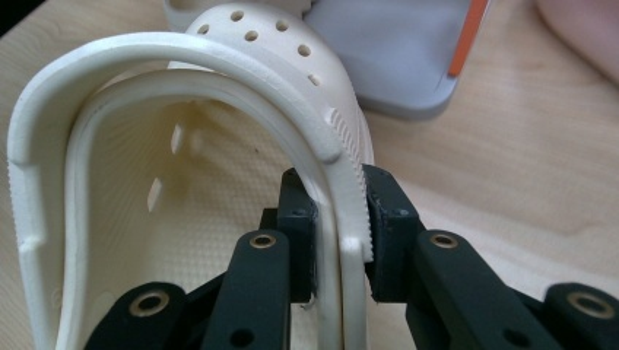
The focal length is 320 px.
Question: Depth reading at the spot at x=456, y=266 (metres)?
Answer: Approx. 0.063 m

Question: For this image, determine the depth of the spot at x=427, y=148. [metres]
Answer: Approx. 0.195 m

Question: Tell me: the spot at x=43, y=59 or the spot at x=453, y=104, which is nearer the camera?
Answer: The spot at x=453, y=104

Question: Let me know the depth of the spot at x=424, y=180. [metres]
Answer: Approx. 0.186 m

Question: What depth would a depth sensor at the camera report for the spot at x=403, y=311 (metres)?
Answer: Approx. 0.156 m

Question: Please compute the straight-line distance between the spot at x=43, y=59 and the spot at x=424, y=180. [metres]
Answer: Approx. 0.413 m

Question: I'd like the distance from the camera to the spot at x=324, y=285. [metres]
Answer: Approx. 0.081 m

